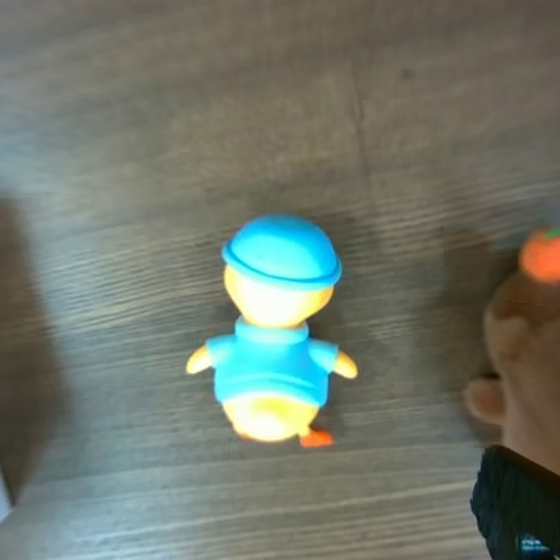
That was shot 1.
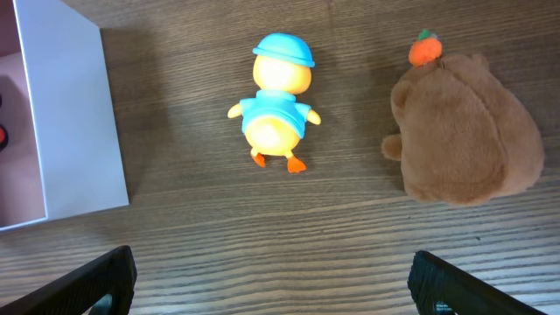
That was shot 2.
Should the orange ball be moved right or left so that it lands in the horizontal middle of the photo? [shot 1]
left
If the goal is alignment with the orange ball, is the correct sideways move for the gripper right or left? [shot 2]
right
